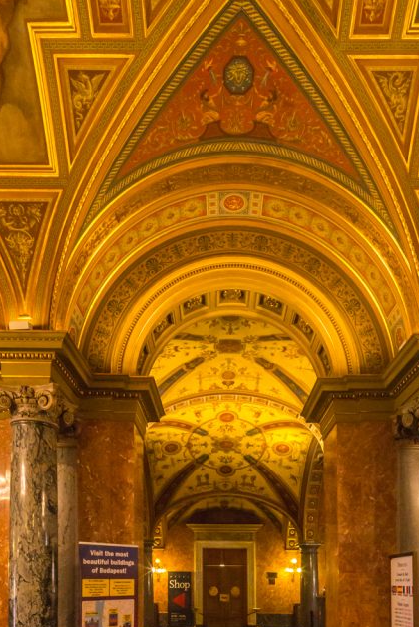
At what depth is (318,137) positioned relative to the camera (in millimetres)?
12094

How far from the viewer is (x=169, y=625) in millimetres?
33196

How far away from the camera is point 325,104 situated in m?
11.5

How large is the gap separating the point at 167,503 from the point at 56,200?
20.5m

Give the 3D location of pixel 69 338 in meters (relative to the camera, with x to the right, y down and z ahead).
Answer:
(-1.72, 0.30, 12.47)

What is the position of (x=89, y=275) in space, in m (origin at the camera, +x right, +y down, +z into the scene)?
(-1.62, -0.51, 13.65)

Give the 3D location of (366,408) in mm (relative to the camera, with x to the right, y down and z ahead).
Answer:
(2197, 1324, 14030)

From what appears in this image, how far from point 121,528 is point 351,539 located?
315 centimetres

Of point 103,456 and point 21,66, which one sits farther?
point 103,456

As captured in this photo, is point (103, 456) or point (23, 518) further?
point (103, 456)

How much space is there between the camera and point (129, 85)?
11228 mm

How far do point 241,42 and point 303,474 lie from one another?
2056cm

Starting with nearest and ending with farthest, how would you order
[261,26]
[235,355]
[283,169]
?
[261,26] → [283,169] → [235,355]

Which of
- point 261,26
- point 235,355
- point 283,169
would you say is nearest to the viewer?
point 261,26

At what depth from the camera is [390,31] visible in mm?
10586

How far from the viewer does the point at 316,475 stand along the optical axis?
29555mm

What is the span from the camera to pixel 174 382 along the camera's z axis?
77.2ft

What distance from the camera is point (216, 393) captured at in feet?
81.6

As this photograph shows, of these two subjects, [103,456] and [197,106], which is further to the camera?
[103,456]

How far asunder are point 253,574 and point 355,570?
20279mm

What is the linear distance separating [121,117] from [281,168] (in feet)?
7.71

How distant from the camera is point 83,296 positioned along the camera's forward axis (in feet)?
45.3

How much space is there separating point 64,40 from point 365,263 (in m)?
5.43
